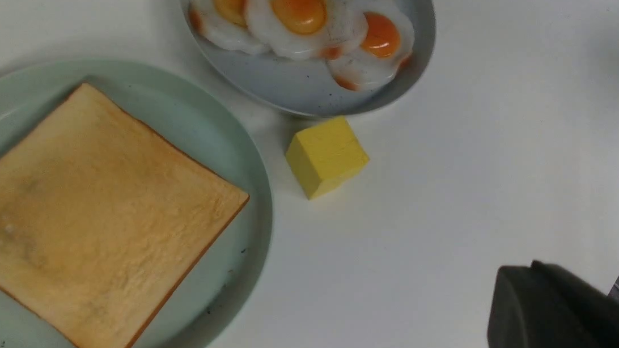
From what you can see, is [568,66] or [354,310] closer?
[354,310]

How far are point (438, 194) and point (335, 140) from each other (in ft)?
0.302

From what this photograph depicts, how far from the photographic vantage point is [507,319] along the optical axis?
4.00 inches

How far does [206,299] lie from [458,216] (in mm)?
176

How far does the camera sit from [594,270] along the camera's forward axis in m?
0.359

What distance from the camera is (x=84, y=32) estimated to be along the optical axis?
1.101ft

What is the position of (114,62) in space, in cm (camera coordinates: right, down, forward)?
(-11.6, -6.7, 31.2)

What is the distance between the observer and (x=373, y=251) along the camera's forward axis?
326 millimetres

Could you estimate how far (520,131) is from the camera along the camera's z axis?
1.276ft

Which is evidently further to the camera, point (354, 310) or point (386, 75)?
point (386, 75)

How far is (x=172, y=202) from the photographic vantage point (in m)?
0.290

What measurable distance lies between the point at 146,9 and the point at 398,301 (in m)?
0.254

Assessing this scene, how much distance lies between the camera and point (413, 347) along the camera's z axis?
310mm

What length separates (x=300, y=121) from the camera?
34.8 centimetres

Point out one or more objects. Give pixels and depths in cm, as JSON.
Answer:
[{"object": "yellow block", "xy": [327, 156], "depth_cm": 30.4}]

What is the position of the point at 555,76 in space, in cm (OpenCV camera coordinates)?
(20.3, -8.1, 41.7)

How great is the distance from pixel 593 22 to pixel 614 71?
0.163 feet

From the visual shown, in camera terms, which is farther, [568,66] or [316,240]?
[568,66]
